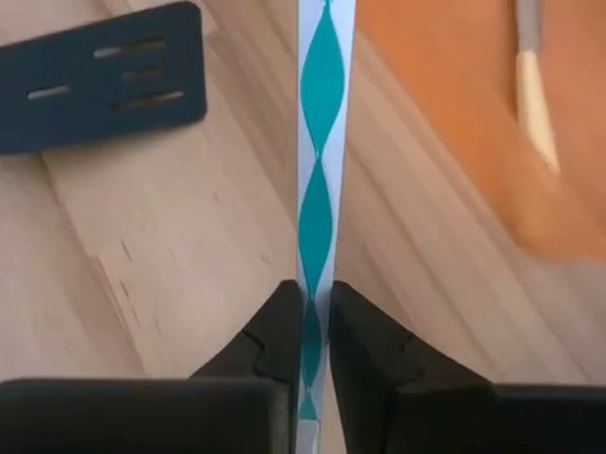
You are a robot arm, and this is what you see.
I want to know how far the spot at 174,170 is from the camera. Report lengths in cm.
23.8
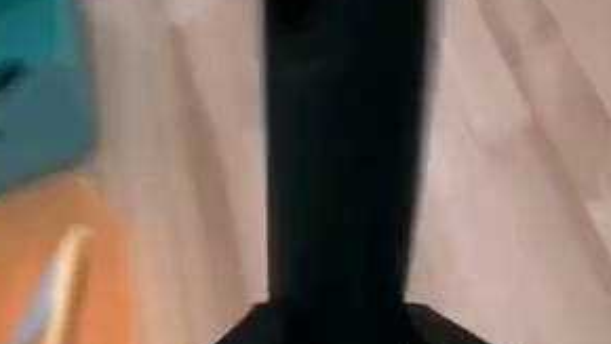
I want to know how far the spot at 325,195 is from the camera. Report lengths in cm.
8.8
